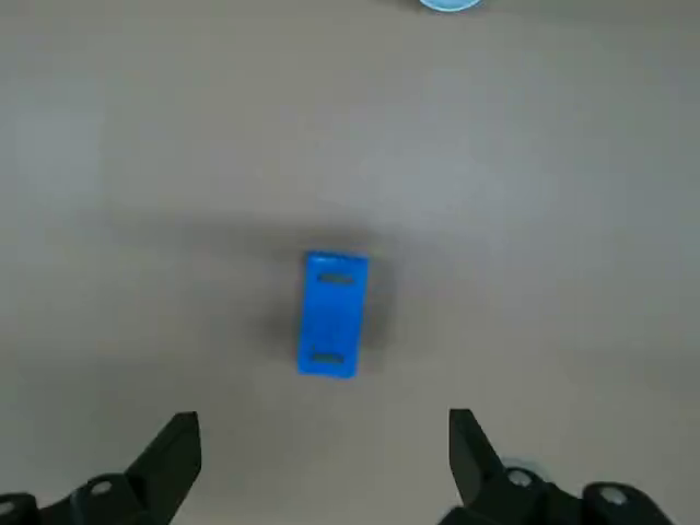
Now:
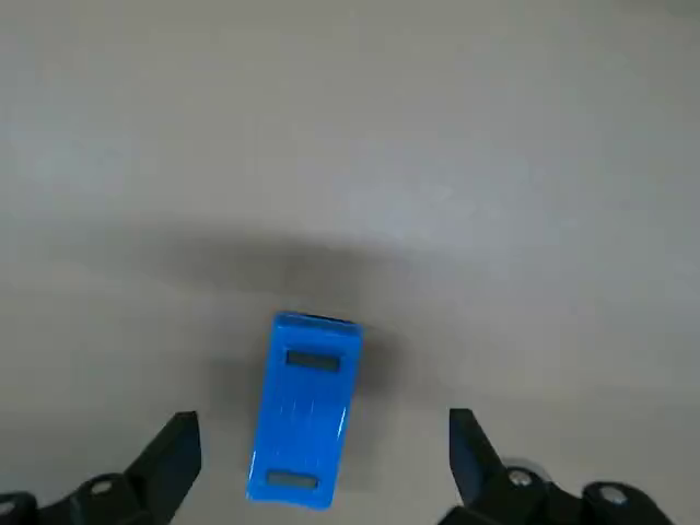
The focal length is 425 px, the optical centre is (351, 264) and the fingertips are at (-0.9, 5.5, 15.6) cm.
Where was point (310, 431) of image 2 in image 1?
[337, 325]
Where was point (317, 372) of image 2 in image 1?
[339, 286]
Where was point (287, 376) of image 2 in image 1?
[318, 290]
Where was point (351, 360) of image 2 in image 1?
[362, 278]
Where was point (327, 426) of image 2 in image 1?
[348, 321]
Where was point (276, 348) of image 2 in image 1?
[311, 273]
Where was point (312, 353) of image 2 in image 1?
[335, 276]
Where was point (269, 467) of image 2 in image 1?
[311, 350]
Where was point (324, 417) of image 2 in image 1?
[346, 316]
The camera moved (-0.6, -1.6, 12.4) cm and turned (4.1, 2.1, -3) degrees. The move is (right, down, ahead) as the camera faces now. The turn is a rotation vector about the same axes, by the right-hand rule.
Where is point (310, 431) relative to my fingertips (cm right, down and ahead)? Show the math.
Match in image 1: (337, 325)
Lens distortion: small
With the camera's turn undone = (337, 325) rotated by (-4.1, -2.1, 3) degrees = (317, 355)
Disparity in y = 355 - 431 = -76 px
Pixels from centre = 355 - 264 = 91 px
Depth = (focal length × move down - pixels from centre × move ahead) / disparity = (425 × (-1.6) - 91 × 12.4) / (-76) = (-680 - 1128.4) / (-76) = -1808.4 / (-76) = 23.8 cm
Right of the camera = (x - centre x) × depth / focal length = (310 - 351) × 23.8 / 425 = -2.3 cm
Down from the camera = (y - centre y) × depth / focal length = (431 - 264) × 23.8 / 425 = 9.4 cm
From the fingertips = (right, down, depth) - fingertips = (-2.3, 9.4, 23.8) - (-0.9, 5.5, 15.6) = (-1.4, 3.9, 8.2) cm
Between the fingers? no
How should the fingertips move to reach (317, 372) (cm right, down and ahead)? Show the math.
Match in image 1: (339, 286)
Lens distortion: small
With the camera's turn undone = (339, 286) rotated by (-4.1, -2.1, 3) degrees = (321, 316)
Disparity in y = 316 - 372 = -56 px
Pixels from centre = 316 - 264 = 52 px
Depth = (focal length × move down - pixels from centre × move ahead) / disparity = (425 × (-1.6) - 52 × 12.4) / (-56) = (-680 - 644.8) / (-56) = -1324.8 / (-56) = 23.7 cm
Right of the camera = (x - centre x) × depth / focal length = (317 - 351) × 23.7 / 425 = -1.9 cm
Down from the camera = (y - centre y) × depth / focal length = (372 - 264) × 23.7 / 425 = 6.0 cm
From the fingertips = (right, down, depth) - fingertips = (-1.9, 6.0, 23.7) - (-0.9, 5.5, 15.6) = (-1.0, 0.5, 8.1) cm
Between the fingers? no
